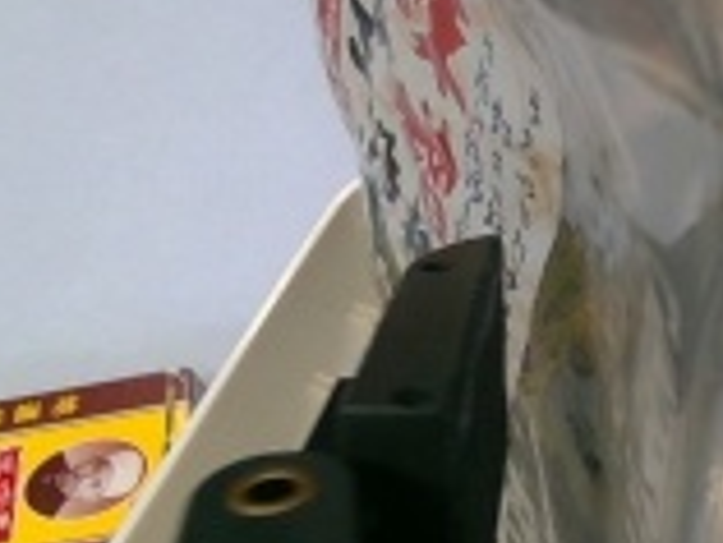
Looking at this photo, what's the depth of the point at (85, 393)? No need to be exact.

31 cm

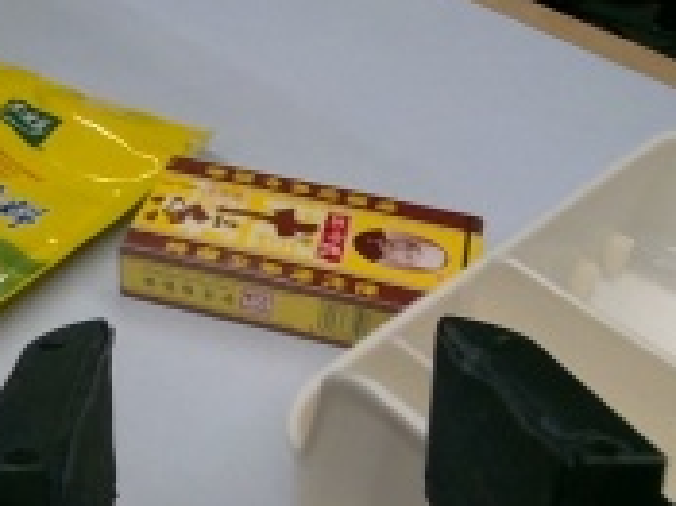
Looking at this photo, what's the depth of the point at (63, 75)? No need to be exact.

41 cm

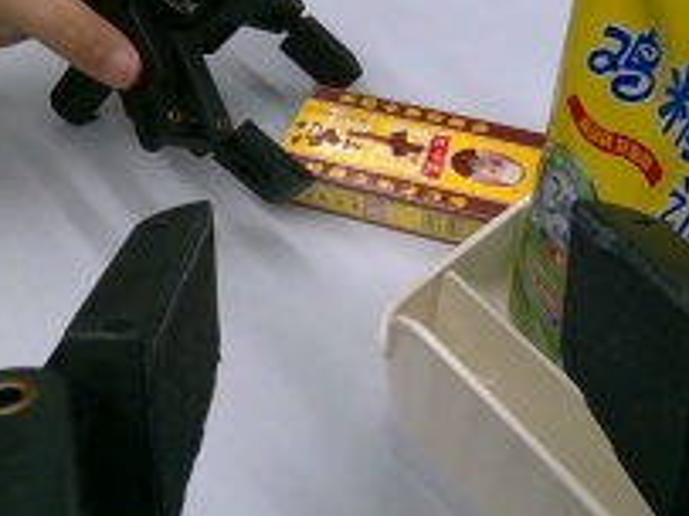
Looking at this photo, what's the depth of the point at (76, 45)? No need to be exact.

28 cm

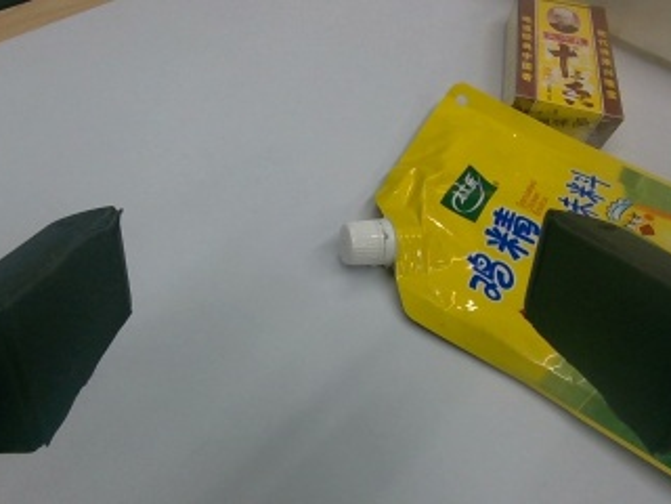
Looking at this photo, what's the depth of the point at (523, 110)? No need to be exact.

27 cm

